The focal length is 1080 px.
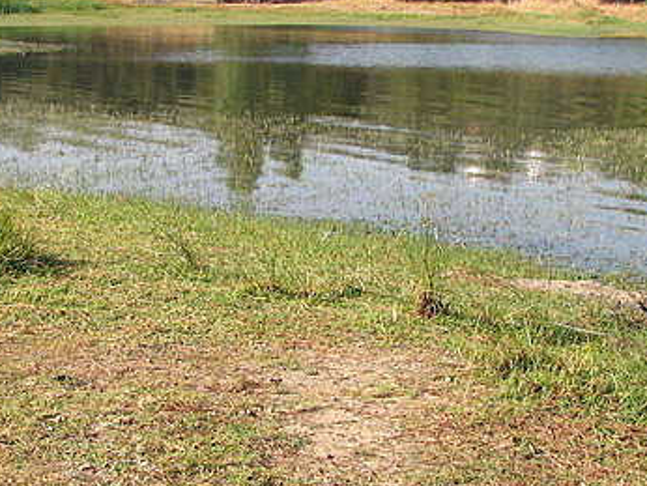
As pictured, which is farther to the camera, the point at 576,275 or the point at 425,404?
the point at 576,275

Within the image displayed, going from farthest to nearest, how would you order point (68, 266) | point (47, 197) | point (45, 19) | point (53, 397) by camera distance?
point (45, 19) → point (47, 197) → point (68, 266) → point (53, 397)

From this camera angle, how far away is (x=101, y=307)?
26.2 feet

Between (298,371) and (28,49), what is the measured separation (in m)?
35.5

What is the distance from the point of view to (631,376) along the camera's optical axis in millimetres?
7077

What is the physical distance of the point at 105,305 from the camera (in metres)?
8.03

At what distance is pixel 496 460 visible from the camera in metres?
5.69

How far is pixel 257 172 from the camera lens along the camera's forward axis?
1645 cm

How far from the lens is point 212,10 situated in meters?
76.1

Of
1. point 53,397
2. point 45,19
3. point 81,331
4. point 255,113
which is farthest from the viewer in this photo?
point 45,19

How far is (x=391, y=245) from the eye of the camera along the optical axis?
11.0m

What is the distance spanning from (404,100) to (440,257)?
17.3m

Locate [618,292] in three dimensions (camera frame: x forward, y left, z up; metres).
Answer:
(9.35, -2.50, -0.43)

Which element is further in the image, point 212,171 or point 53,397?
point 212,171

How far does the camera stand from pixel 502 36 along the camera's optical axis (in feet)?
190

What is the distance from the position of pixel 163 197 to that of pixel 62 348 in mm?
7155

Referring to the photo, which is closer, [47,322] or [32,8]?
[47,322]

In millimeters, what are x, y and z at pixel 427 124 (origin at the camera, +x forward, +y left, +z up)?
(22796, -2153, 2482)

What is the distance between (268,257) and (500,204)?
5.29m

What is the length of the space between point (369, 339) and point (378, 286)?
146 cm

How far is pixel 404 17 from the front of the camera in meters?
72.4

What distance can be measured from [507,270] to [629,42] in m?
48.3

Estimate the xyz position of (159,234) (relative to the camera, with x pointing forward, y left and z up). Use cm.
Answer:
(1056, 162, 8)
